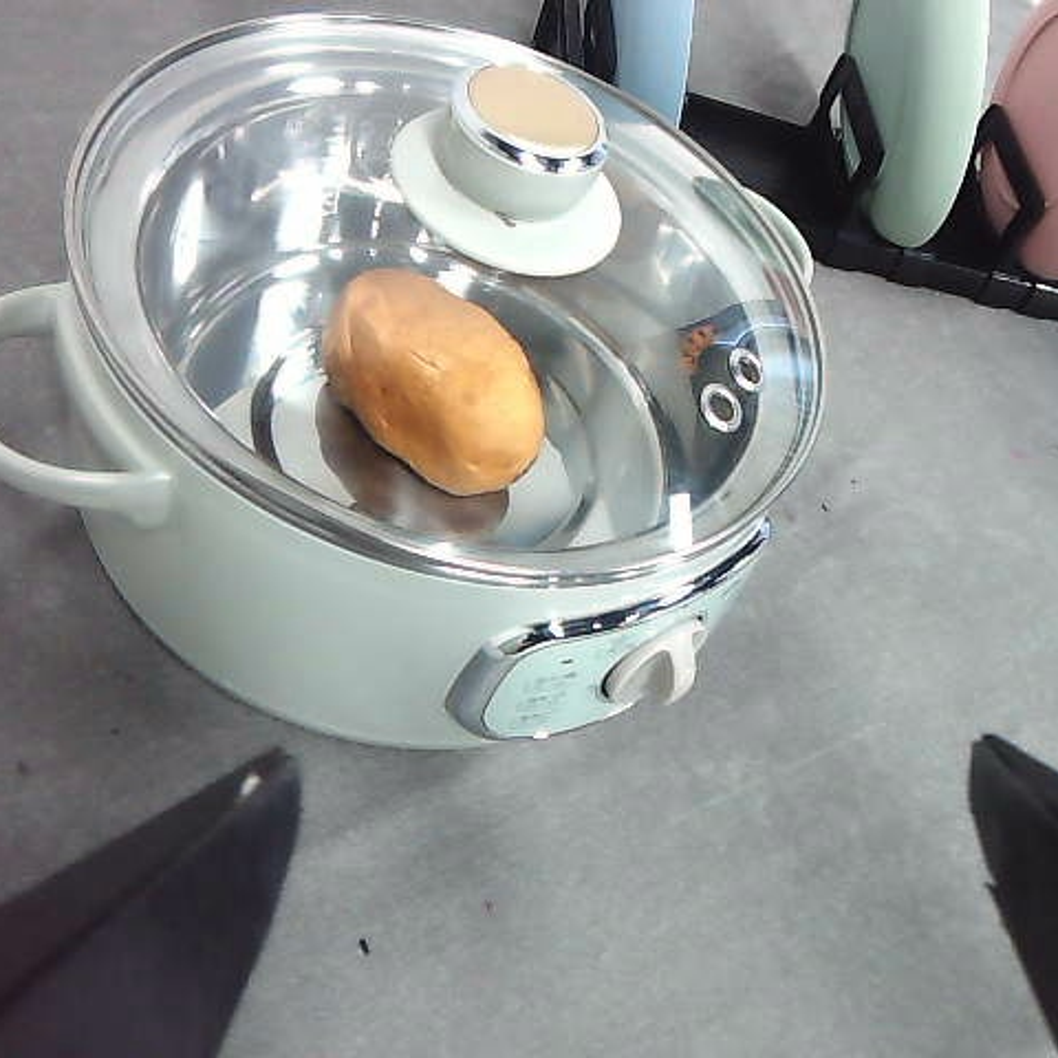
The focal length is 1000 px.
How far back from the lens is the potato?
A: 0.500 m B: 0.350 m
B

What's the minimum gripper opening that fits around the potato?
A: 0.019 m B: 0.063 m C: 0.035 m
B

Along whichever side is longest, how long is the potato?
A: 0.164 m B: 0.029 m C: 0.051 m D: 0.092 m
D

